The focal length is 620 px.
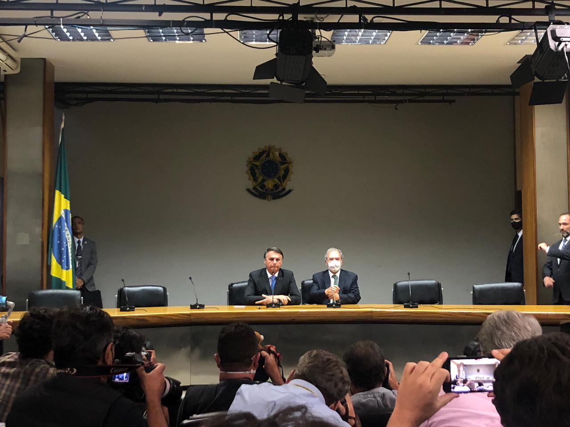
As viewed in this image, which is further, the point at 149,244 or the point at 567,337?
the point at 149,244

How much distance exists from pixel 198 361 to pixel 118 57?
11.9 feet

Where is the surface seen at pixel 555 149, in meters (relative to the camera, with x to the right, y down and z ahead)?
(3.13, -0.75, 7.21)

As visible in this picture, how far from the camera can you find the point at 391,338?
506 centimetres

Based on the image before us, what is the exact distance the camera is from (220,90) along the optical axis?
8.61 metres

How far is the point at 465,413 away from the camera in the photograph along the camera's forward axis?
1.54 metres

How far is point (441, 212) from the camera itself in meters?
9.35

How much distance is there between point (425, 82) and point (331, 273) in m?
3.34

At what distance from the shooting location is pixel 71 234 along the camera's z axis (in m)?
7.10

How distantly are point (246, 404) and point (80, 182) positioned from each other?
7848mm

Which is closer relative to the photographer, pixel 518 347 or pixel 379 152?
pixel 518 347

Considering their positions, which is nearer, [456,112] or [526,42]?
[526,42]

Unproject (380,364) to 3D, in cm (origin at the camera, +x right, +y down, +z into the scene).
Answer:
(39, 62, 256)

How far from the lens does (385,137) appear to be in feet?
30.7

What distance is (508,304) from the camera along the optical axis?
18.4 ft

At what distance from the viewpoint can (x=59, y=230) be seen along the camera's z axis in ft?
22.6

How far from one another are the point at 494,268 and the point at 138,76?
580 cm

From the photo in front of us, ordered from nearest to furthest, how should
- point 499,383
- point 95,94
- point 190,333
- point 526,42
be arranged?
1. point 499,383
2. point 190,333
3. point 526,42
4. point 95,94

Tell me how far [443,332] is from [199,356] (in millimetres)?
1984

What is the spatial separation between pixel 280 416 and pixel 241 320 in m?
4.42

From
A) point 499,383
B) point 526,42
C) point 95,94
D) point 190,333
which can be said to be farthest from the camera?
point 95,94

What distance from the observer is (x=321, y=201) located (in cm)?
929

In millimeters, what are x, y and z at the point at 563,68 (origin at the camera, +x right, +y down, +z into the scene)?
(2311, -1201, 5148)
